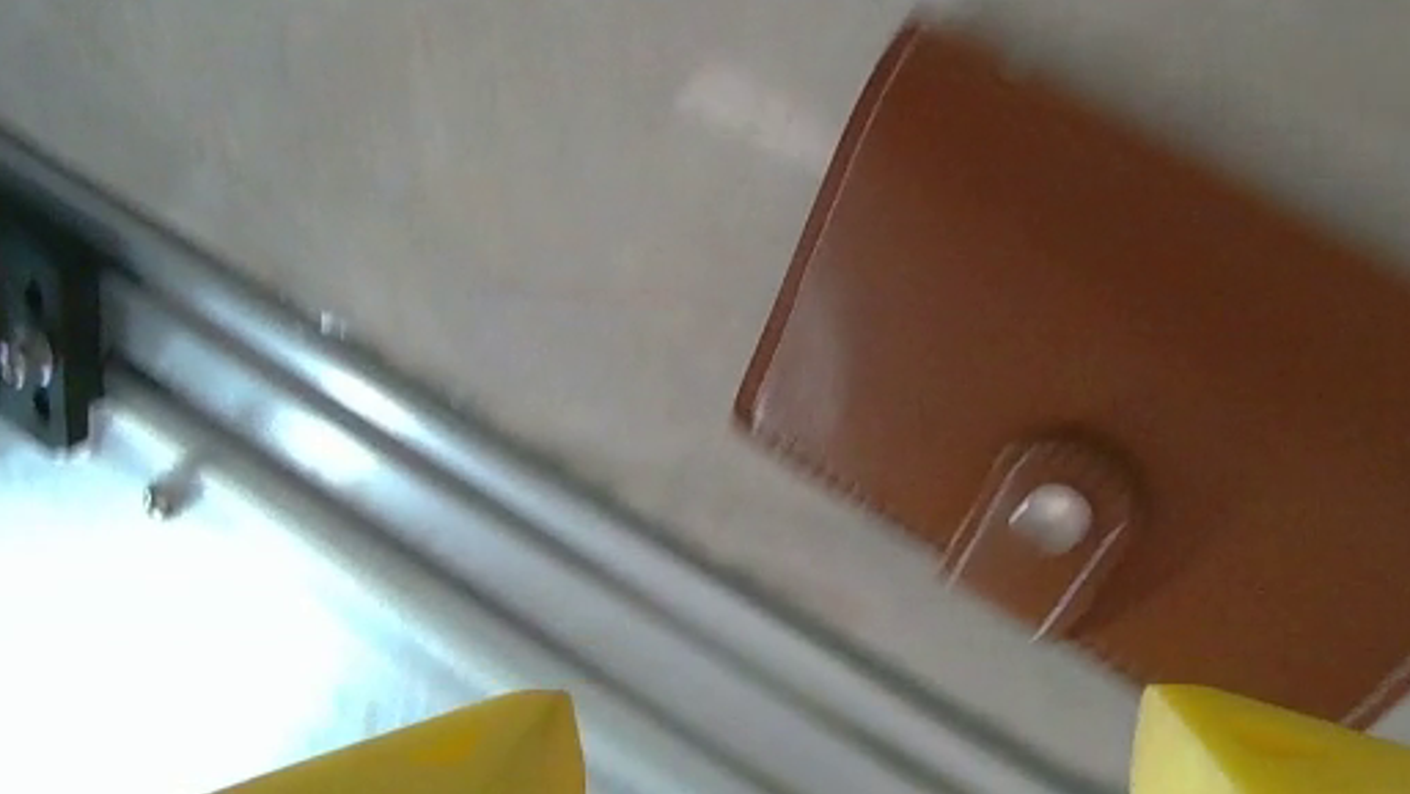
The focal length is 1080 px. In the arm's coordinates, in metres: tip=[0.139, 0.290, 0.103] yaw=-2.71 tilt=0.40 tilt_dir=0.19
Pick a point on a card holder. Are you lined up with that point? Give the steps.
Card holder: at (1180, 388)
Spot straight below the gripper: (1047, 403)
Error right in the image ≈ 0.018 m
Error up in the image ≈ 0.005 m
Image right, in the arm's axes = (cos(yaw), sin(yaw)) = (cos(-2.71), sin(-2.71)) = (-0.908, -0.418)
Image up, in the arm's axes = (-sin(yaw), cos(yaw)) = (0.418, -0.908)
Move = error right * image right + error up * image up = 0.018 * (-0.908, -0.418) + 0.005 * (0.418, -0.908) = (-0.014, -0.012) m
Target = tip + move = (0.139, 0.290) + (-0.014, -0.012) = (0.125, 0.278) m
Distance to move = sqrt((-0.014)^2 + (-0.012)^2) = 0.018 m
Lined up (within 0.02 m)? 0.018 < 0.02, so yes
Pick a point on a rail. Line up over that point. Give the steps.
Rail: at (386, 418)
Spot straight below the gripper: (1047, 403)
Error right in the image ≈ -0.155 m
Error up in the image ≈ -0.037 m
Image right, in the arm's axes = (cos(yaw), sin(yaw)) = (cos(-2.71), sin(-2.71)) = (-0.908, -0.418)
Image up, in the arm's axes = (-sin(yaw), cos(yaw)) = (0.418, -0.908)
Move = error right * image right + error up * image up = -0.155 * (-0.908, -0.418) + (-0.037) * (0.418, -0.908) = (0.125, 0.098) m
Target = tip + move = (0.139, 0.290) + (0.125, 0.098) = (0.264, 0.388) m
Distance to move = sqrt(0.125^2 + 0.098^2) = 0.159 m
Lined up before moving (within 0.02 m)? 0.159 >= 0.02, so no
